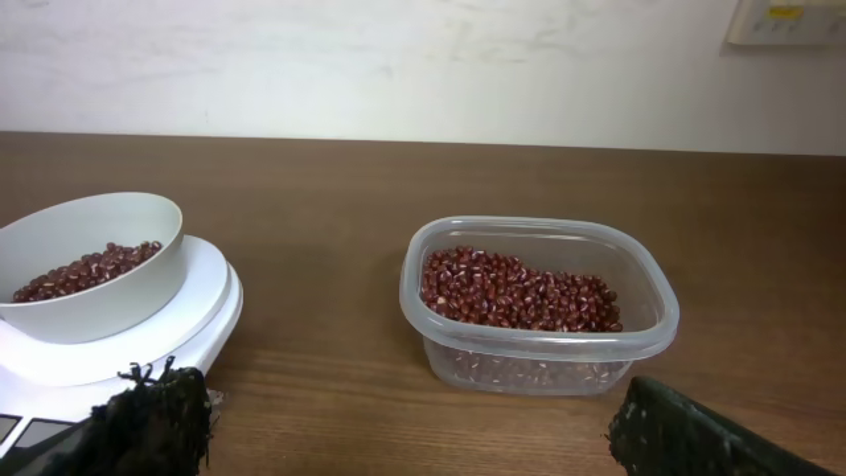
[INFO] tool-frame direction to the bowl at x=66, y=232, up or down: Down.
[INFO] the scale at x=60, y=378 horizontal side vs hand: Left.
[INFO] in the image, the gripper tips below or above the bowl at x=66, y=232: Below.
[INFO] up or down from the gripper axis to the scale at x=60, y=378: Down.
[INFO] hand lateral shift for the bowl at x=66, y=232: Left by 257 millimetres.
